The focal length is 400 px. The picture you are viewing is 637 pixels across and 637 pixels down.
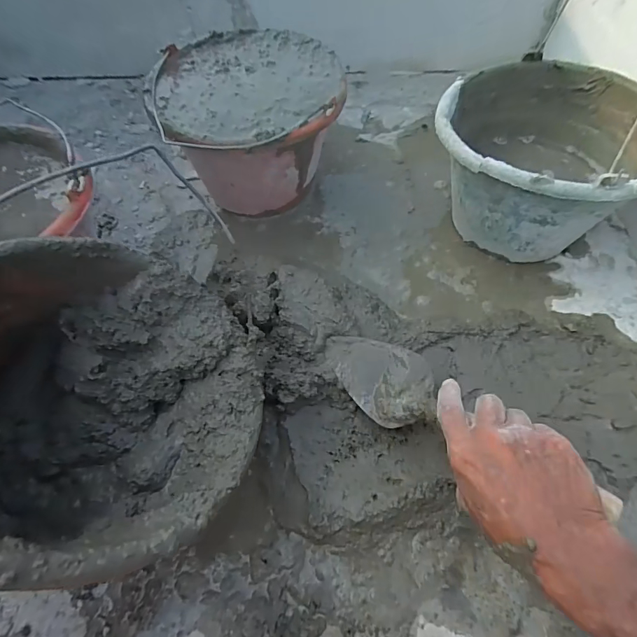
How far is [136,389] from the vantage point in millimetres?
336

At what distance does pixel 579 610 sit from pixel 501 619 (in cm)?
13.7

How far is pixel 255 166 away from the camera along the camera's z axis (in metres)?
0.486

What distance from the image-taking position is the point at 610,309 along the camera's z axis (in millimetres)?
499

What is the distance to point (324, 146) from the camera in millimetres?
684

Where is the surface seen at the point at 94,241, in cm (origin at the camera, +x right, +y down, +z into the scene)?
(-18.2, -6.3, 32.9)

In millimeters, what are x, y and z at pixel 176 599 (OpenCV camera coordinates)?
(-123, 244, 350)

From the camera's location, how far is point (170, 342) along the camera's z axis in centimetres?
35.5

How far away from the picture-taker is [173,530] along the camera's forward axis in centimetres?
25.0

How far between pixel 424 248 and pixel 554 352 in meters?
0.206

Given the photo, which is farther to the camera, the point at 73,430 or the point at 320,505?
the point at 320,505

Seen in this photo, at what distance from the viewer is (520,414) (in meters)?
0.314

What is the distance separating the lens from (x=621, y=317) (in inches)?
19.46

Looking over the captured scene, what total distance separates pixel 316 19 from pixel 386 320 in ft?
2.050

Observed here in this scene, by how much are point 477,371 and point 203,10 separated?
2.505ft

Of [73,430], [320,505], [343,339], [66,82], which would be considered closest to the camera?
[73,430]

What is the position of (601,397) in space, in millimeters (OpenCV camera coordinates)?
(303, 84, 432)

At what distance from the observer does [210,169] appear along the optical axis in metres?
0.508

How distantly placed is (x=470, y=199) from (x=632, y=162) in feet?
0.635

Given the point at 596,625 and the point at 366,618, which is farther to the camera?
the point at 366,618

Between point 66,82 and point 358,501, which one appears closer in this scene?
point 358,501

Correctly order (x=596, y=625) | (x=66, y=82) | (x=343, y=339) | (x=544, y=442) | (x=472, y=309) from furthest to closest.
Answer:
(x=66, y=82) → (x=472, y=309) → (x=343, y=339) → (x=544, y=442) → (x=596, y=625)

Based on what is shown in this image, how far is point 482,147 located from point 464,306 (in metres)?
0.254
